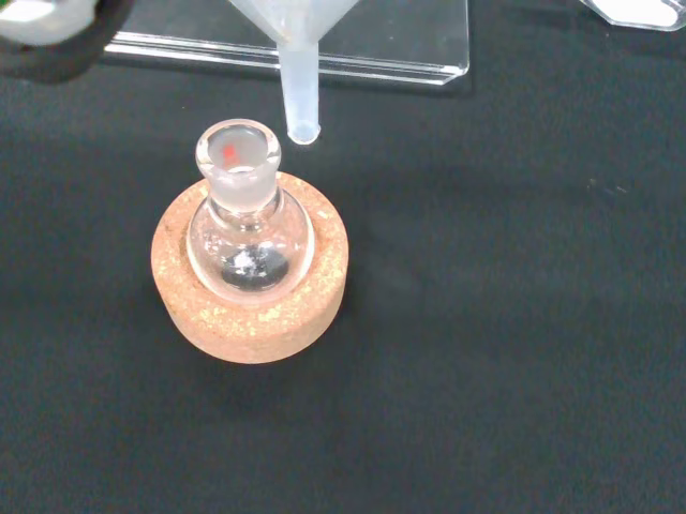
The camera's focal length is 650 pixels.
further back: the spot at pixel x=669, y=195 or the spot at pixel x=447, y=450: the spot at pixel x=669, y=195
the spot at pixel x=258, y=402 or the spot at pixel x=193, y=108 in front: the spot at pixel x=258, y=402
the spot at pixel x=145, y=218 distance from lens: 0.30 m
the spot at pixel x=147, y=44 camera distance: 0.34 m
